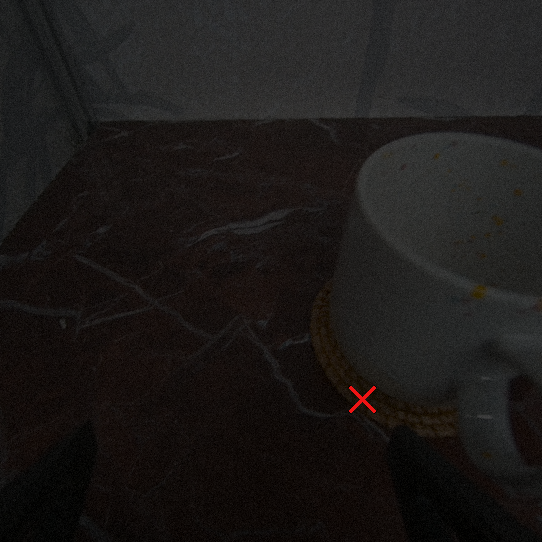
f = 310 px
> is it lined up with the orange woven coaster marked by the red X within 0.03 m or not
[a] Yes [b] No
b
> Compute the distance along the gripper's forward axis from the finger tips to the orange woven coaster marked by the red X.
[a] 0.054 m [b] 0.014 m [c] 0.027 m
a
